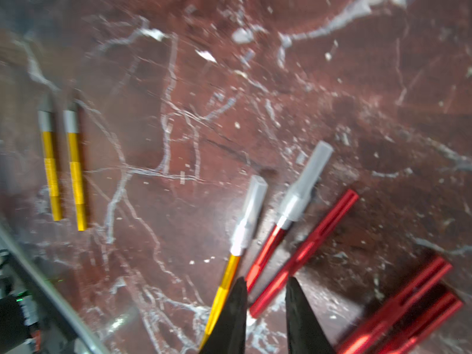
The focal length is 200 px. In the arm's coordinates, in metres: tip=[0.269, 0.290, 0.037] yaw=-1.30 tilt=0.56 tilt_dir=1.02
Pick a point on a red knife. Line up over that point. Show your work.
Red knife: pixel (305, 251)
Going straight down, the gripper lands at: (283, 261)
Error right in the picture ≈ 0.015 m
Error up in the picture ≈ 0.012 m
Picture right, in the arm's axes = (cos(yaw), sin(yaw)) = (cos(-1.30), sin(-1.30)) = (0.267, -0.964)
Picture up, in the arm's axes = (-sin(yaw), cos(yaw)) = (0.964, 0.267)
Move = error right × picture right + error up × picture up = 0.015 × (0.267, -0.964) + 0.012 × (0.964, 0.267) = (0.016, -0.011) m
Goal = tip + move = (0.269, 0.290) + (0.016, -0.011) = (0.285, 0.279) m
Distance to move = √(0.016² + (-0.011)²) = 0.019 m
Lined up already (within 0.02 m)? 0.019 < 0.02, so yes
